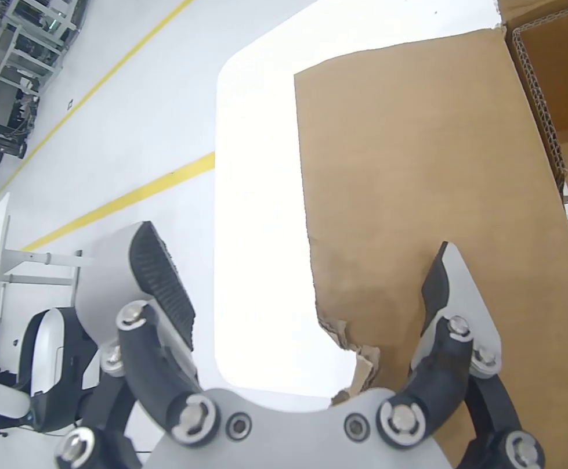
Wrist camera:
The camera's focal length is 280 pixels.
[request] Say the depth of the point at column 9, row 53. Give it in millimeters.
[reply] 3335 mm
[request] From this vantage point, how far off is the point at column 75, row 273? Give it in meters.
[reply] 2.07 m
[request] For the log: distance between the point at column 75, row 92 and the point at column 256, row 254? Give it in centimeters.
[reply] 385 cm
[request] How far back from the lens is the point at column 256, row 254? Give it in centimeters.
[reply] 42 cm
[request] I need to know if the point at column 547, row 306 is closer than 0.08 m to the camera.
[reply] nope
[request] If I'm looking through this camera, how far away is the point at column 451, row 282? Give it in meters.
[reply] 0.09 m
